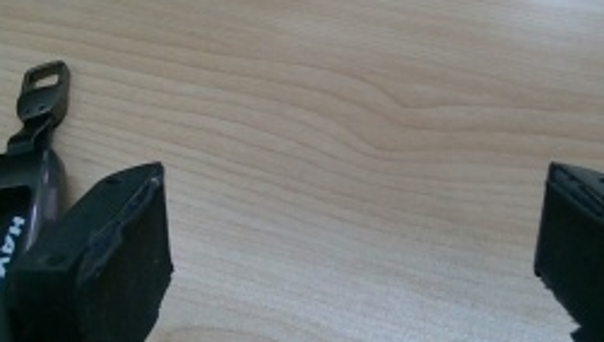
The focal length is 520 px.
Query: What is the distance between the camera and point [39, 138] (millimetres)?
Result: 221 millimetres, roughly.
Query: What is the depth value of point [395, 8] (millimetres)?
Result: 259 millimetres, roughly.
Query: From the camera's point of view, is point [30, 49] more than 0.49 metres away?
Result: No
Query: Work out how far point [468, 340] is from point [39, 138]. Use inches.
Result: Around 7.3 inches.
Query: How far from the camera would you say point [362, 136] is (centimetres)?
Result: Close to 21.3 centimetres.
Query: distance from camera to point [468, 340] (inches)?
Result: Point [468, 340] sits about 6.3 inches away.
